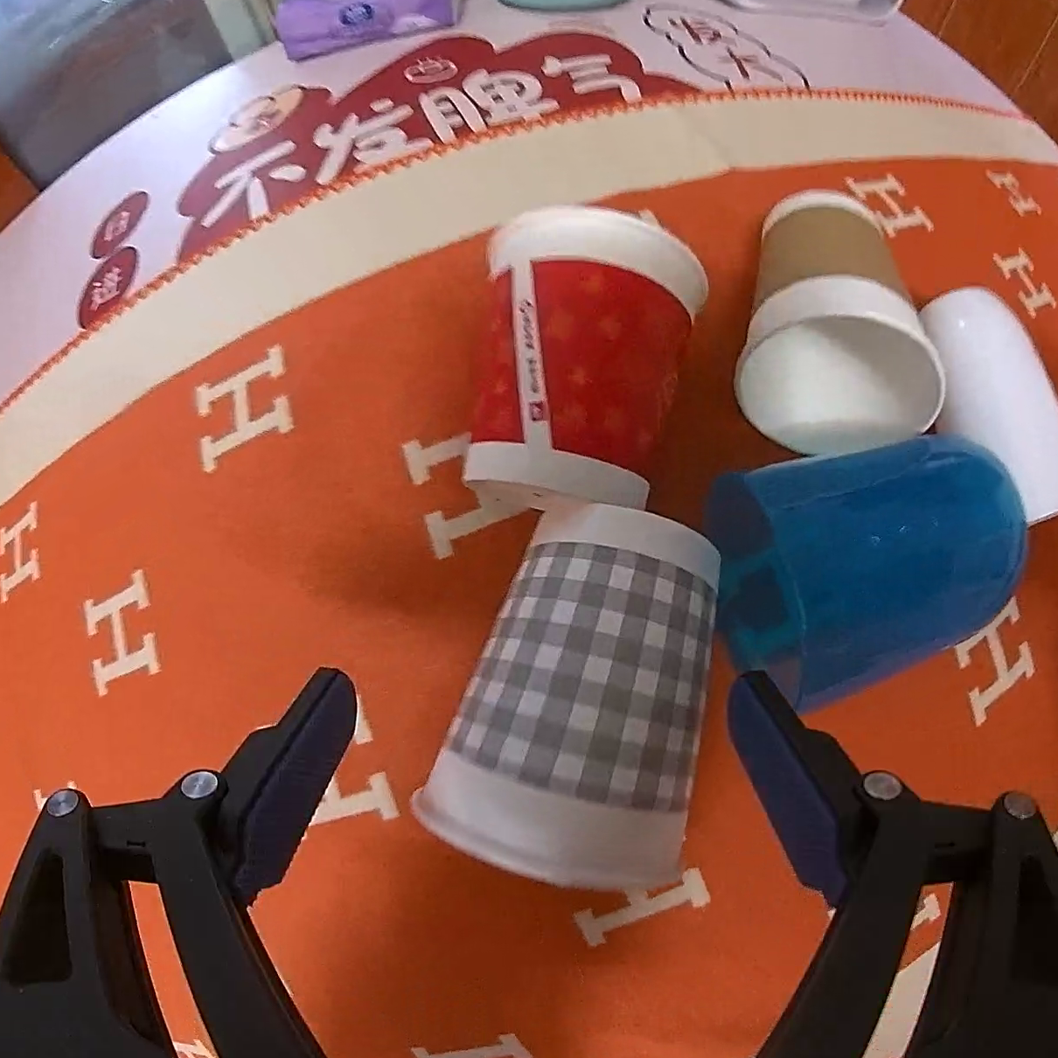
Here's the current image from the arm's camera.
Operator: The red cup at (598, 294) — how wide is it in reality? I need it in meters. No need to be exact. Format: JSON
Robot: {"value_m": 0.06}
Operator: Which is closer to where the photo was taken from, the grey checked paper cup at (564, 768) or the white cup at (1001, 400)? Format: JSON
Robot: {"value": "grey checked paper cup"}
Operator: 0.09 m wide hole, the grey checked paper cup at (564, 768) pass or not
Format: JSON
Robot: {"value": true}
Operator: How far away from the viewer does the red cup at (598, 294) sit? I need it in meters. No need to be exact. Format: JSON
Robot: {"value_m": 0.15}
